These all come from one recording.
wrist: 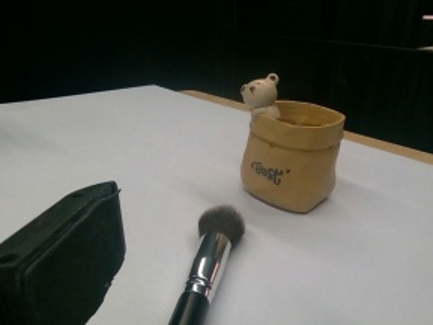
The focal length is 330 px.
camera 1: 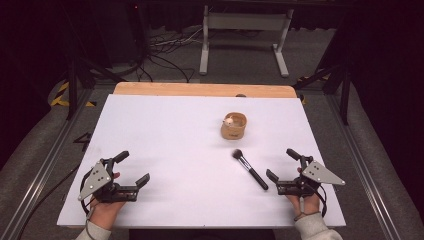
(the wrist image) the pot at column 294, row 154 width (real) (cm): 7.5
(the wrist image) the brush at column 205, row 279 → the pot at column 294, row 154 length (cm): 11.7
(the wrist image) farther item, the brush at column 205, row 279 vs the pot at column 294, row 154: pot
